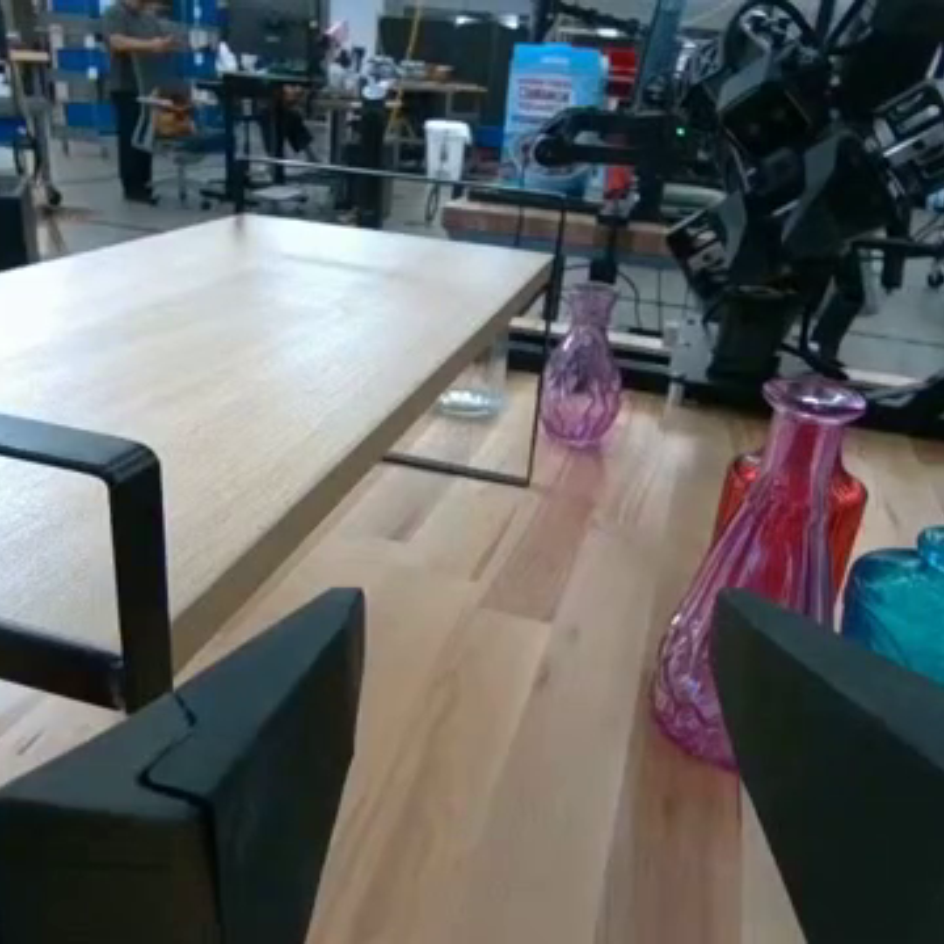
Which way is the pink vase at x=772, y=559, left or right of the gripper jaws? right
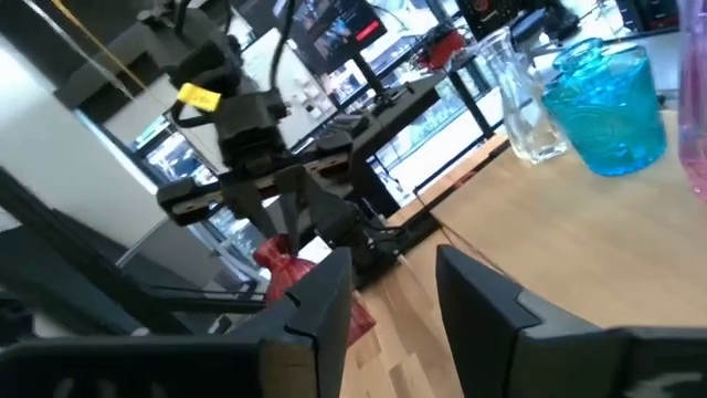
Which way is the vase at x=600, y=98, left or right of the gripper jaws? right
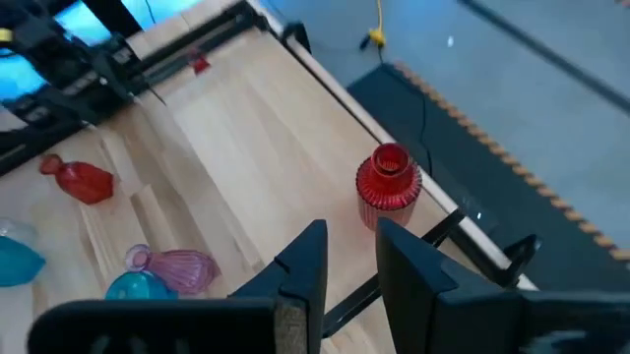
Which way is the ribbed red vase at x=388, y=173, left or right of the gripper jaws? right
